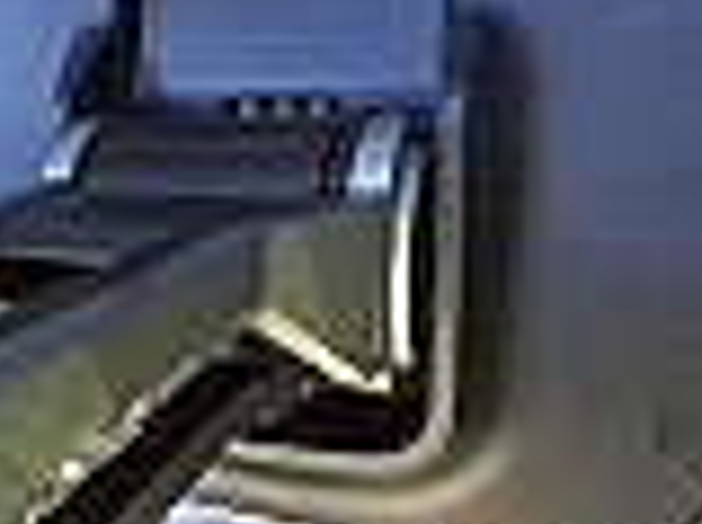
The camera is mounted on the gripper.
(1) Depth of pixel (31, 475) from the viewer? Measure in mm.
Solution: Approx. 152 millimeters.
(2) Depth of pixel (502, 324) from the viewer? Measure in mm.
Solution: Approx. 399 millimeters.
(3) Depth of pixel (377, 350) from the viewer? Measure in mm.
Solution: Approx. 339 millimeters.
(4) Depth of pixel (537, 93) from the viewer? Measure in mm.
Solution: Approx. 389 millimeters.
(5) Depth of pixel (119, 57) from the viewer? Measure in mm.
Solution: Approx. 474 millimeters.
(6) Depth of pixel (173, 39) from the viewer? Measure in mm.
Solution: Approx. 482 millimeters.
